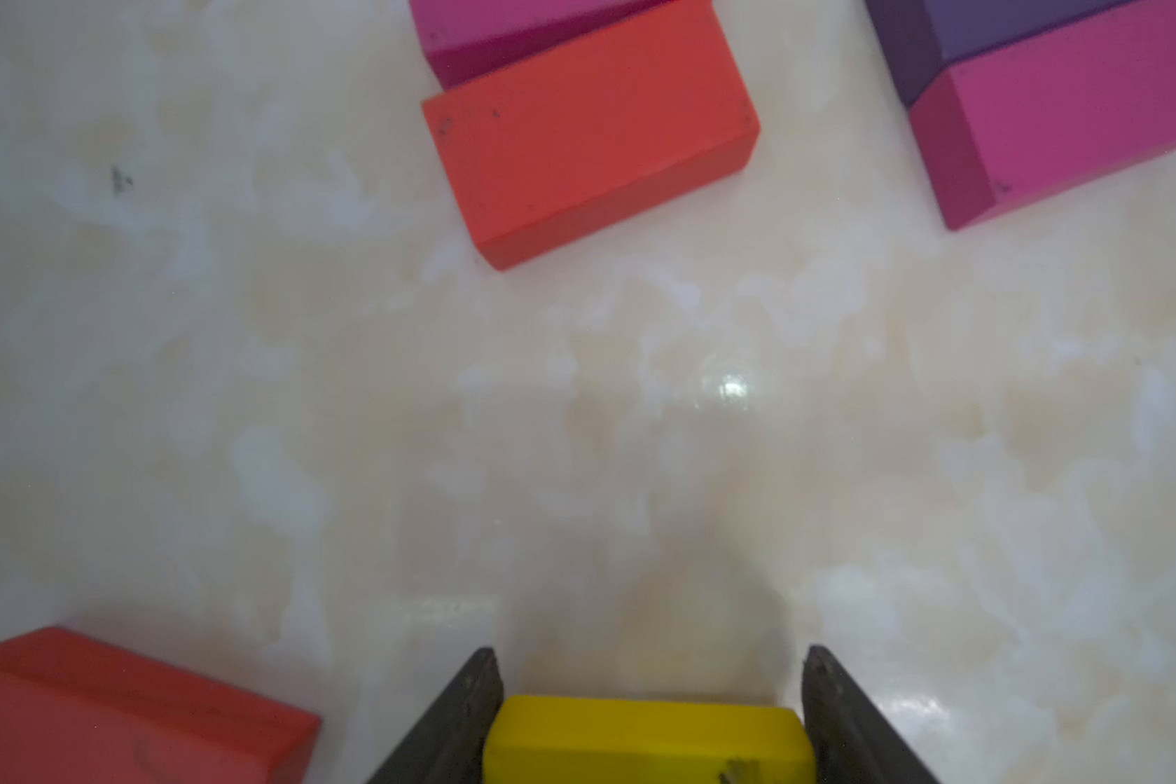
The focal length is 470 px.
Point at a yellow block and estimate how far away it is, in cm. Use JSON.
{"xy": [592, 768], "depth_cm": 7.7}
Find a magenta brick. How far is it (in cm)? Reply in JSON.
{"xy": [1091, 97], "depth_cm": 9.4}
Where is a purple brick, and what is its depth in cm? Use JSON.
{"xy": [933, 33], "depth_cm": 9.4}
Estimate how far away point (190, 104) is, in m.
0.102
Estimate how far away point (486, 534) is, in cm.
10.1
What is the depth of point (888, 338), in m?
0.106
